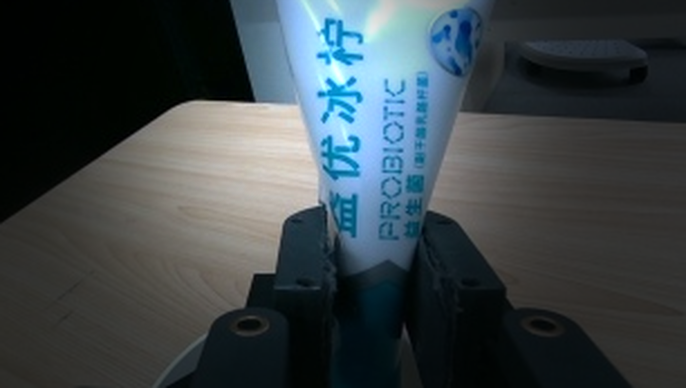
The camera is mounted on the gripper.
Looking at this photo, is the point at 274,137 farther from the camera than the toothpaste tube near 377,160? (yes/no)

Yes.

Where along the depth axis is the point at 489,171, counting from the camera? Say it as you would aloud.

Thirty-five centimetres.

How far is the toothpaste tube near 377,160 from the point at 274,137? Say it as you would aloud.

Thirty-eight centimetres.

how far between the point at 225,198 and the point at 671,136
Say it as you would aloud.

Thirty-two centimetres.

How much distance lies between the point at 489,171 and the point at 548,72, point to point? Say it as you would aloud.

One hundred seventy centimetres.

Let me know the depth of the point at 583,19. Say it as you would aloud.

One hundred twenty-two centimetres.

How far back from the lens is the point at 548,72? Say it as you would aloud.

One hundred eighty-five centimetres.

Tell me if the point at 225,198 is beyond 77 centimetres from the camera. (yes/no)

No.

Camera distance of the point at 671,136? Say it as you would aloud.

Thirty-five centimetres.

